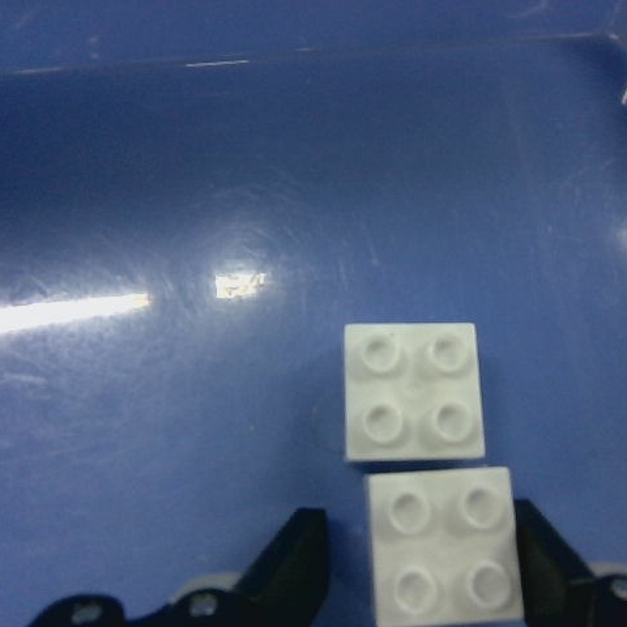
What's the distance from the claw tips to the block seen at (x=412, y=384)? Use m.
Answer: The gap is 0.046 metres.
